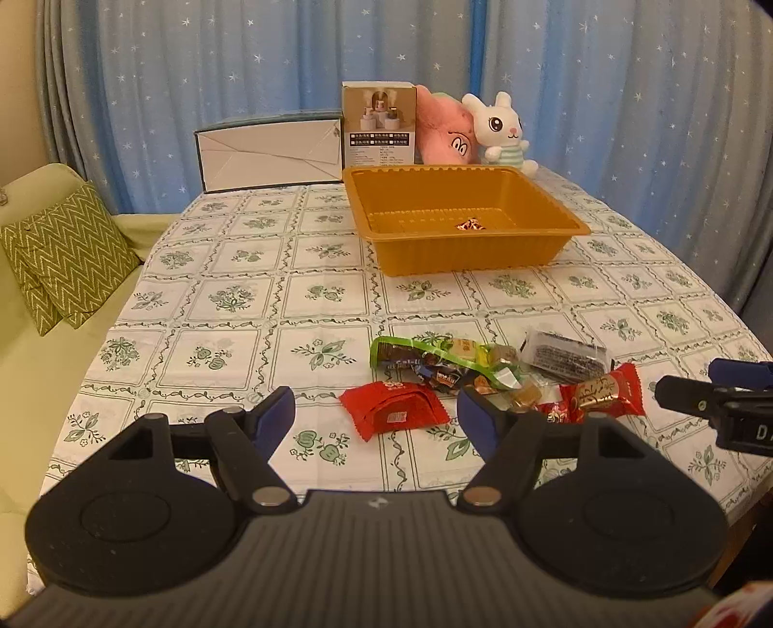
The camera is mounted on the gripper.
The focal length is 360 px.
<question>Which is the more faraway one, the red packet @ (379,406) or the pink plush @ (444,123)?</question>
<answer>pink plush</answer>
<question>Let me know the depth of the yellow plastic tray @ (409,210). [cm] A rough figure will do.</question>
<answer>52</answer>
